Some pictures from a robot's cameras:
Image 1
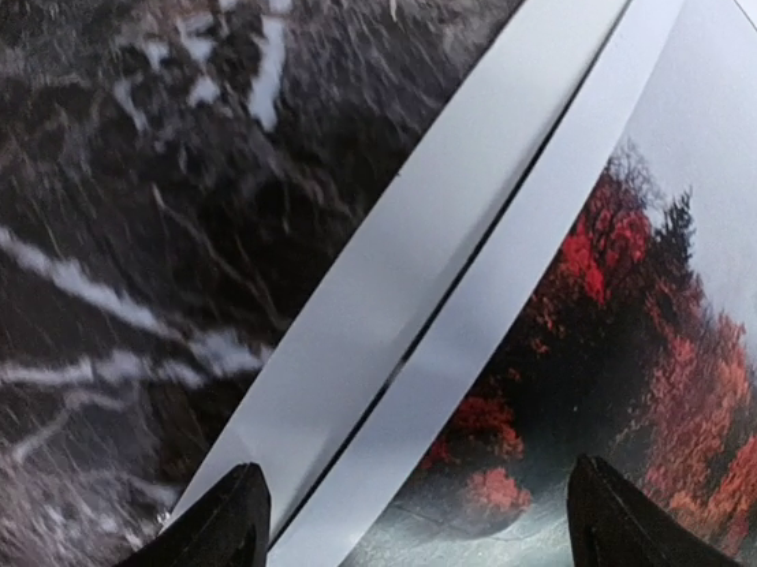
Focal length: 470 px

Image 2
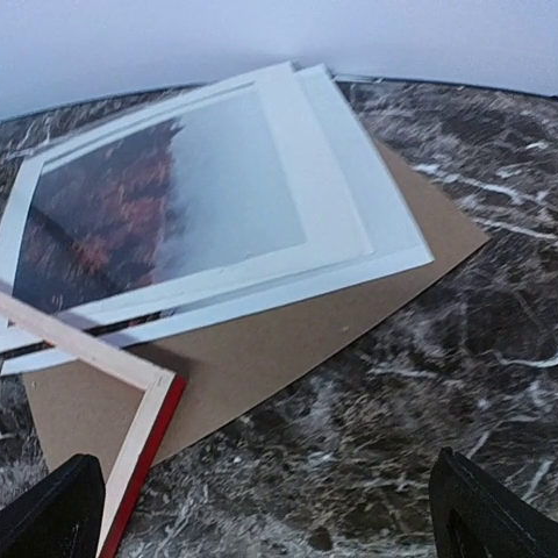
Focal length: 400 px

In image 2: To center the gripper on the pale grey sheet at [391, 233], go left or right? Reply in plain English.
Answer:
Easy: right.
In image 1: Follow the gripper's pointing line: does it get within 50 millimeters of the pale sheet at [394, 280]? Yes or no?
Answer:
yes
